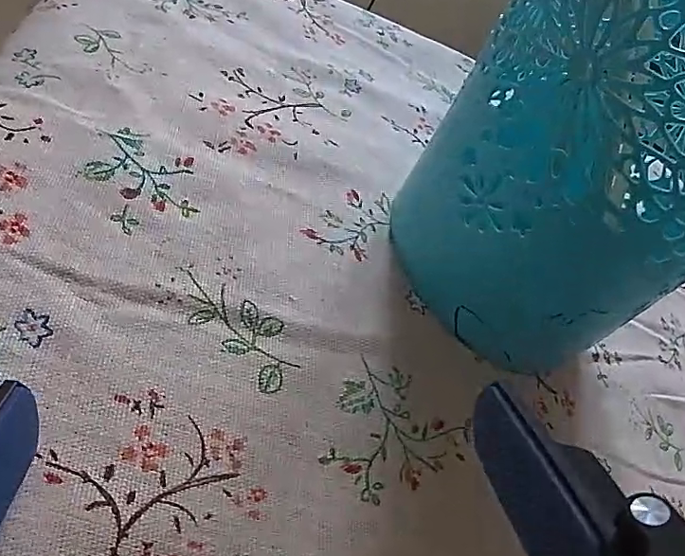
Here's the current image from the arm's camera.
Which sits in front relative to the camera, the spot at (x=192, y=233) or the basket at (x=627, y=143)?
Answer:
basket at (x=627, y=143)
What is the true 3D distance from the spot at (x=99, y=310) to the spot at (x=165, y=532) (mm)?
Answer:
60
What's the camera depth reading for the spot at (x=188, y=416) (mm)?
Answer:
139
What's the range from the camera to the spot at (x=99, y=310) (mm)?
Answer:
142
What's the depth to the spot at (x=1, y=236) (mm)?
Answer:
137
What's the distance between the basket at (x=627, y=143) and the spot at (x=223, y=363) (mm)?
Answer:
123
